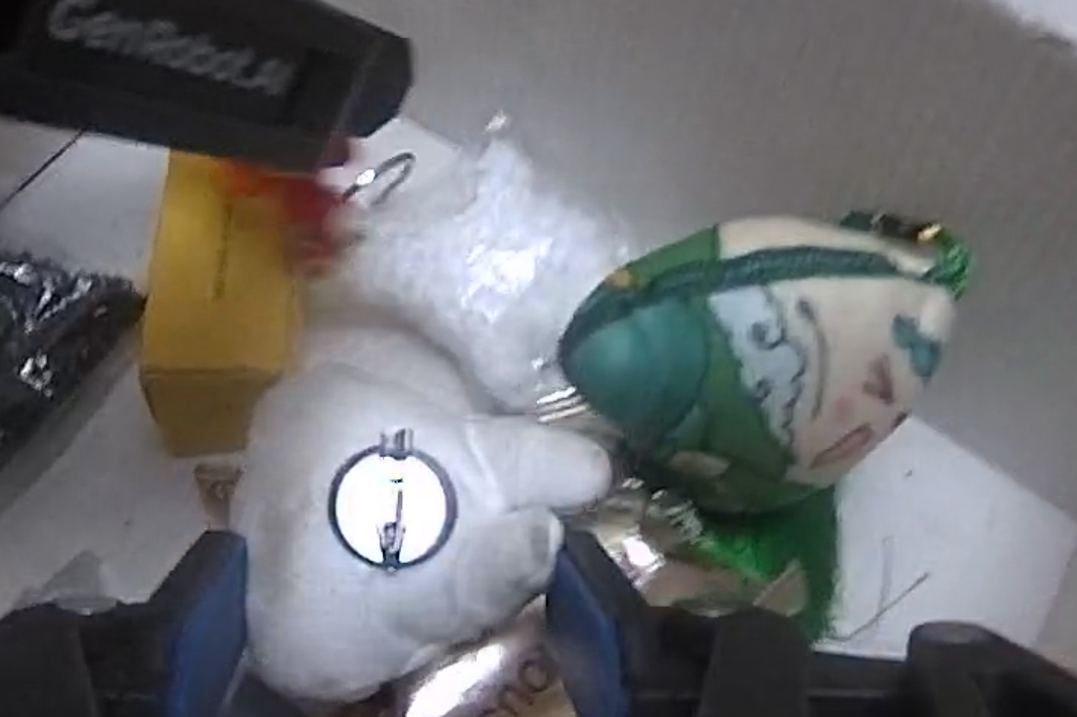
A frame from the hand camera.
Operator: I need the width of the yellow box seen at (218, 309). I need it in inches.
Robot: 1.2 in or so.
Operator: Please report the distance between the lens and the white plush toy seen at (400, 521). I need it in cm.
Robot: 14.0 cm, roughly.
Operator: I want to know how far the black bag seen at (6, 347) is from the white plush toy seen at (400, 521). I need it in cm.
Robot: It's about 12.9 cm.
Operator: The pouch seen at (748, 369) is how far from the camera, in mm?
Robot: Roughly 169 mm from the viewpoint.
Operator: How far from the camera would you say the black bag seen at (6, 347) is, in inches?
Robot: Around 9.3 in.
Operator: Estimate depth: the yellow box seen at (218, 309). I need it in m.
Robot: It's roughly 0.225 m from the lens.
